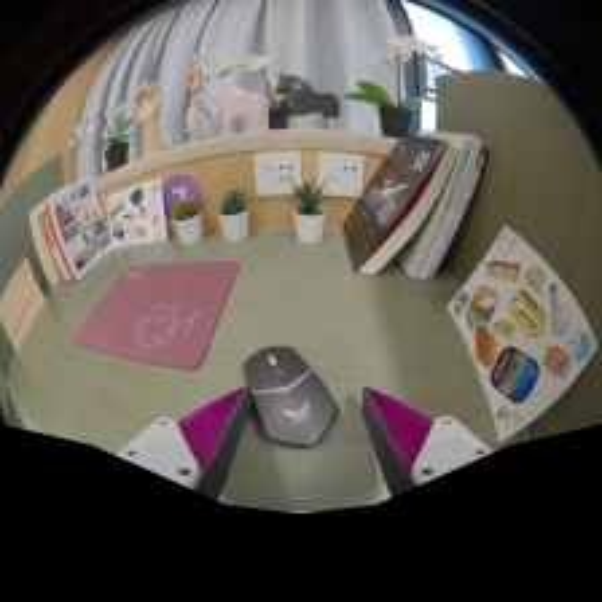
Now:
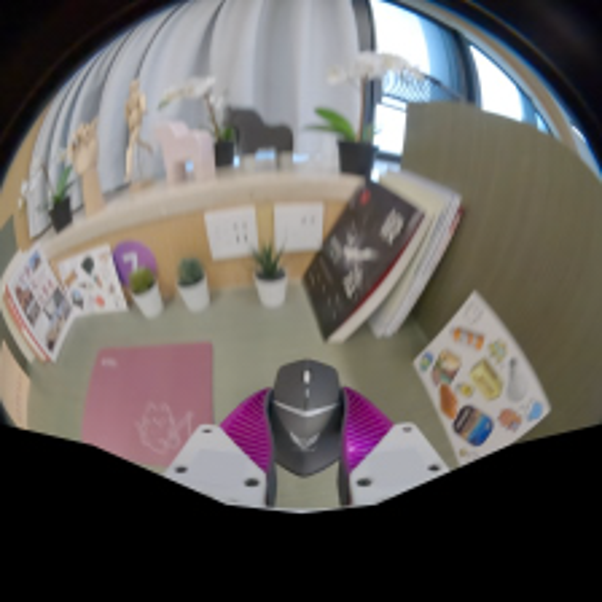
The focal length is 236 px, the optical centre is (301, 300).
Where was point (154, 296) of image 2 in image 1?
[195, 224]
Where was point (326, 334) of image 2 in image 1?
[357, 265]
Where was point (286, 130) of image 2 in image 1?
[332, 97]
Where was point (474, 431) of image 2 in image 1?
[516, 380]
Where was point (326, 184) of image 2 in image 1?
[367, 138]
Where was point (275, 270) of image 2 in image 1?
[314, 206]
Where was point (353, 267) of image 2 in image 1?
[387, 201]
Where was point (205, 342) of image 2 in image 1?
[234, 261]
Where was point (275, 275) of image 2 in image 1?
[314, 211]
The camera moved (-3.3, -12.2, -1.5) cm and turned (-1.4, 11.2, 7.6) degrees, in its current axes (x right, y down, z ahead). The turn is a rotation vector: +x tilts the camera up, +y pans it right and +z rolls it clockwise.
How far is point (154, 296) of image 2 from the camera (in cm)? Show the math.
Same point in image 1: (195, 224)
Lens distortion: too large to triangulate
Estimated depth ≈ 38.6 cm
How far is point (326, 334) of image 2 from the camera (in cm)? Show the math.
Same point in image 1: (357, 265)
Lens distortion: small
With the camera's turn undone = (357, 265) rotated by (1.4, -11.2, -7.6) degrees = (305, 256)
Shift in y = 256 − 334 = -78 px
Pixels from centre = 256 − 300 = -44 px
Depth = (focal length × move down − pixels from centre × move ahead) / shift = (236 × (-12.2) − (-44) × (-1.5)) / (-78) = (-2879.2 − 66) / (-78) = -2945.2 / (-78) = 37.8 cm
